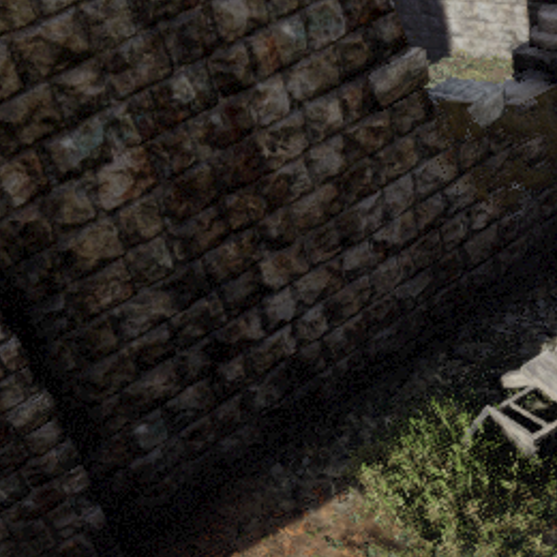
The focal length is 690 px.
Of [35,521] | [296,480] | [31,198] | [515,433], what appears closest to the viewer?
[31,198]

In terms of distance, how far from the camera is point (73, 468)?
6.73 meters

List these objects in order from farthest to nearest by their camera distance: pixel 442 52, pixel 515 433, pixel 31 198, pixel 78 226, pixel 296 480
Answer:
pixel 442 52 → pixel 296 480 → pixel 515 433 → pixel 78 226 → pixel 31 198

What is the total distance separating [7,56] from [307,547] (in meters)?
5.82

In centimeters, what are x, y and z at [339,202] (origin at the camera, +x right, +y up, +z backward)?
(63, 88, -798)

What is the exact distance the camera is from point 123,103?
593 centimetres

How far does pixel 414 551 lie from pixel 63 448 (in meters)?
3.53

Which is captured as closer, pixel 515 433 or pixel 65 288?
pixel 65 288

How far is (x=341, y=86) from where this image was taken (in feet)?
24.1

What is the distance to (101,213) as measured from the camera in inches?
246

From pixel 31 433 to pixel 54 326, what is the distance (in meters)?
1.01

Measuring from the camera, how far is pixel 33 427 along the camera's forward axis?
20.4 ft

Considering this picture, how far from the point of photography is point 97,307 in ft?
21.7

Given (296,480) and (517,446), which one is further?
(296,480)

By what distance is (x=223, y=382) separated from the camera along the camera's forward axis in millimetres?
8030

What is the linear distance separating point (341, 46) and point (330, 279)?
2687 millimetres

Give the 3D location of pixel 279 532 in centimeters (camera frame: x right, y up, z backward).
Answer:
(-7, -270, -796)

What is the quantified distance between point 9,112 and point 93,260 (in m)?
1.68

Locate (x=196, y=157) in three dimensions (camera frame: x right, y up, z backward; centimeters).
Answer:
(-82, 119, -662)

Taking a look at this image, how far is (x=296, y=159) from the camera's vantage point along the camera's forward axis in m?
7.38

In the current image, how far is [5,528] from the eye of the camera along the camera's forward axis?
6.52m

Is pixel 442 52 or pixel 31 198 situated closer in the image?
pixel 31 198

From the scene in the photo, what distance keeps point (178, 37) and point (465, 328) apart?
5.90 m
